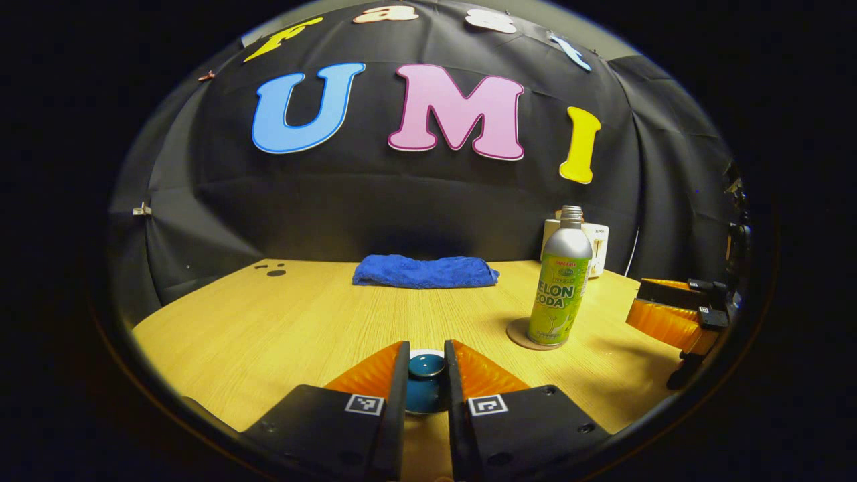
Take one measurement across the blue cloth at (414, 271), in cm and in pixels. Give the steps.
Actual span ≈ 31.2 cm
Opposite edges: (356, 270), (499, 273)
Apparent span = sqrt((499 - 356)^2 + (273 - 270)^2) = 143 px
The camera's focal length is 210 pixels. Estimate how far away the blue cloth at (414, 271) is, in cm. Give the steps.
Distance = focal length * actual span / apparent span = 210 * 31.2 / 143 = 45.8 cm
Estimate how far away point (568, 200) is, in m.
0.535
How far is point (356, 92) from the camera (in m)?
0.387
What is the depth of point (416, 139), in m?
0.450
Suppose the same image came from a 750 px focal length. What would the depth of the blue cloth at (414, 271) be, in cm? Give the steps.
Distance = focal length * actual span / apparent span = 750 * 31.2 / 143 = 163.6 cm
